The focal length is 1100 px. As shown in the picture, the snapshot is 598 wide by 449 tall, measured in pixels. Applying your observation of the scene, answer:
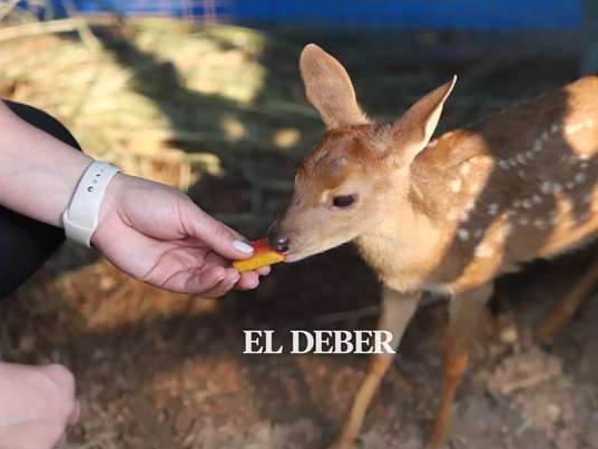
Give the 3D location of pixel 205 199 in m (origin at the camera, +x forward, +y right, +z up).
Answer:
(3.45, -0.29, 0.08)

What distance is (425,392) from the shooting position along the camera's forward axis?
2914 mm

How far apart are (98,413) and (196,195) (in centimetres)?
84

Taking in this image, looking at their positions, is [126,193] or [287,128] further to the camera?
[287,128]

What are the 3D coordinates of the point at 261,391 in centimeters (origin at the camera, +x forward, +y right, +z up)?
(293, -10, -44)

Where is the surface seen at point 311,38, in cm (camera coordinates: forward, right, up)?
(407, 5, 68)

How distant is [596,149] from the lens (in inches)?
106

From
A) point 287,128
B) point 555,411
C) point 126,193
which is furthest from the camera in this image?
point 287,128

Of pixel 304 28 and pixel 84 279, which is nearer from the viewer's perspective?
pixel 84 279

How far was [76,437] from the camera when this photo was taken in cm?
282

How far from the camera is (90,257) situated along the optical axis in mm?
3298

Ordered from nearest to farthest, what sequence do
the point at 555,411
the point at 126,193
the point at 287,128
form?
the point at 126,193 → the point at 555,411 → the point at 287,128

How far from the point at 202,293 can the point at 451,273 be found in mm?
737

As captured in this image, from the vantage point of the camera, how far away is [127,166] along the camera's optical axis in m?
3.41

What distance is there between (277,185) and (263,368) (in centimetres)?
66

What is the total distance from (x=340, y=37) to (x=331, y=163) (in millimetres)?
1886

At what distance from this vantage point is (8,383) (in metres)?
1.56

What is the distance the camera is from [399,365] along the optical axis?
3.00 meters

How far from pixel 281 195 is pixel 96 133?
1.99 feet

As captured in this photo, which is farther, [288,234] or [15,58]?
[15,58]

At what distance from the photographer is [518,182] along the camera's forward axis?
8.80 ft

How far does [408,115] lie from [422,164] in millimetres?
292

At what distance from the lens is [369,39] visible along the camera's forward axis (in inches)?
161
